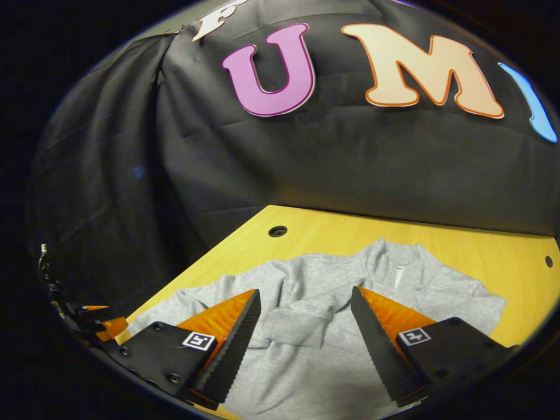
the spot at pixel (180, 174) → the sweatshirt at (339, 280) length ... 68.0 centimeters
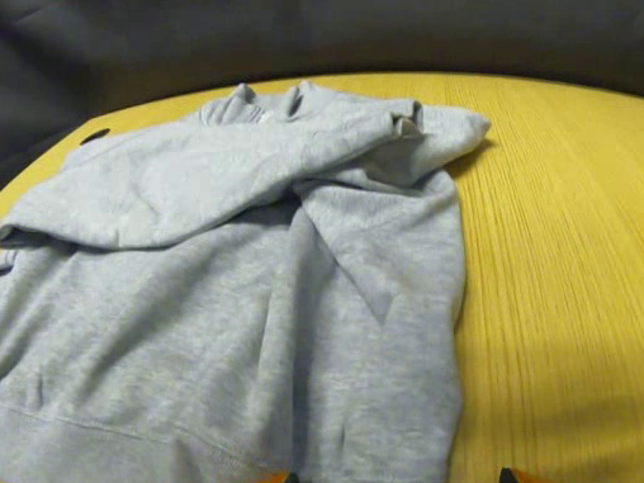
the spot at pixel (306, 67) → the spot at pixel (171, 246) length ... 46.7 centimeters
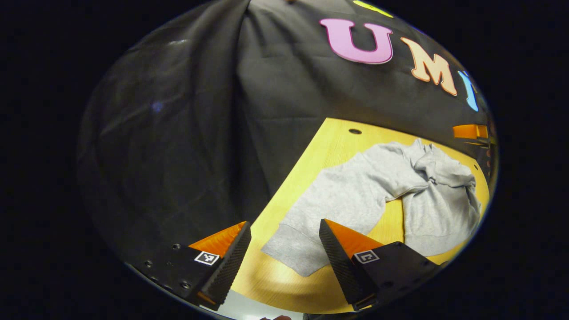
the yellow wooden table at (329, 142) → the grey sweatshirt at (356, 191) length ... 22.7 centimeters
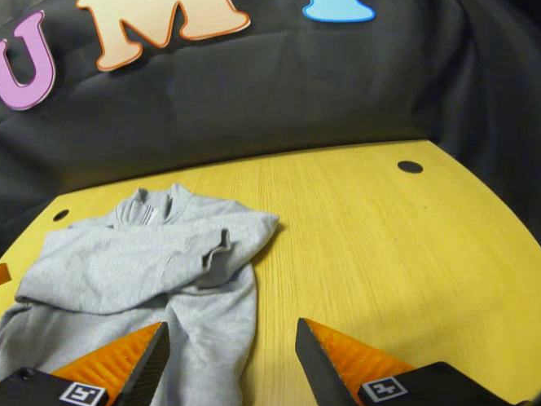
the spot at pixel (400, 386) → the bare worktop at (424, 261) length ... 27.9 centimeters
